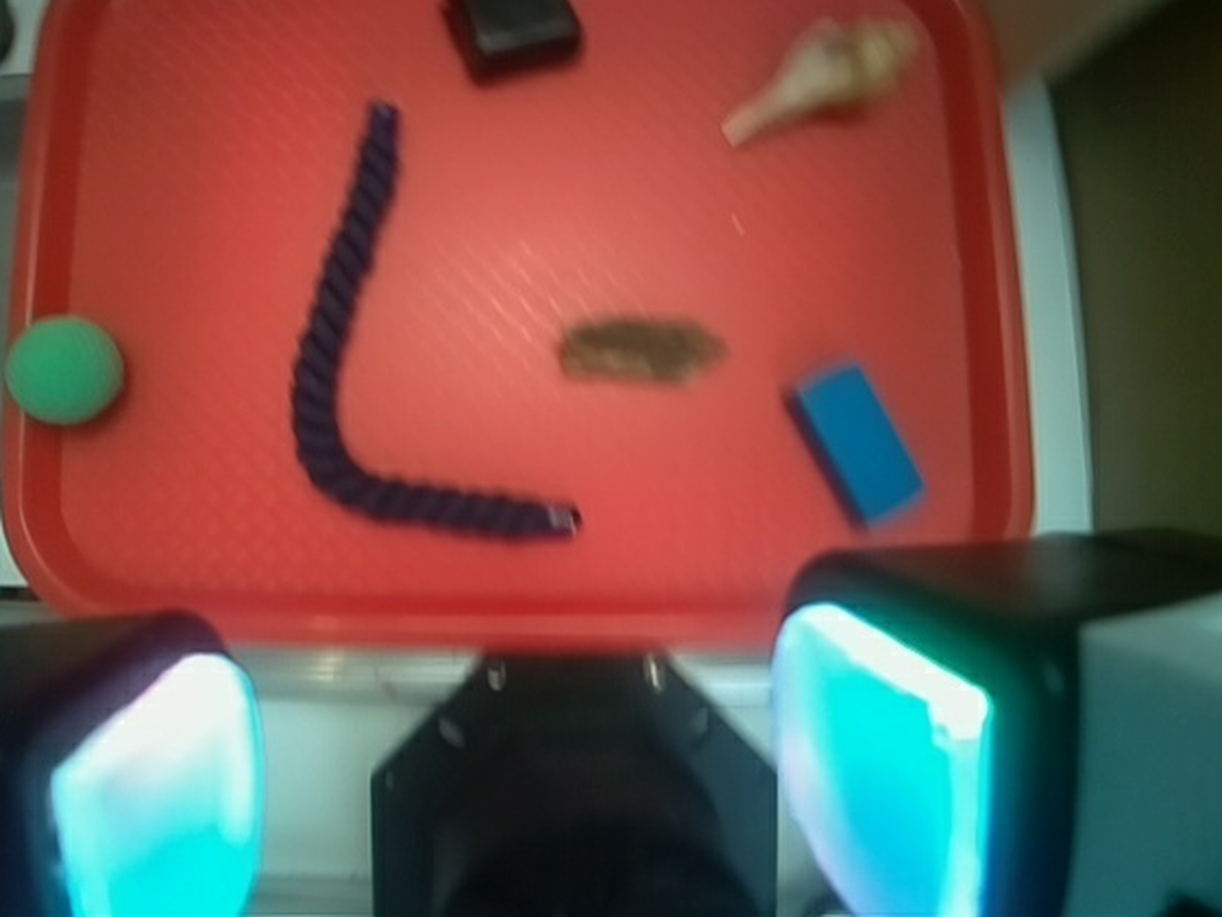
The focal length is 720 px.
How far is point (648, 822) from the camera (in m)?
0.197
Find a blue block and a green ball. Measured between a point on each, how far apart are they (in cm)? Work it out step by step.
Blue block: at (837, 410), depth ≈ 26.8 cm
Green ball: at (64, 371), depth ≈ 24.5 cm
Offset across the image ≈ 27.9 cm
Depth offset = 26.8 - 24.5 = 2.3 cm
Distance = √(offset across the image² + depth offset²) = √(27.9² + 2.3²) = 28.0 cm
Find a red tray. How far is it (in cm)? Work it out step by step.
Pixel: (218, 51)
Edges: (16, 279), (1016, 279)
Size in pixels = 1016 - 16 = 1000 px
Physical size ≈ 38.6 cm
Depth = focal length · physical size / size in pixels = 720 · 38.6 / 1000 = 27.8 cm
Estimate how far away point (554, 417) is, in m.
0.274
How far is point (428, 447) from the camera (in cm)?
27.2
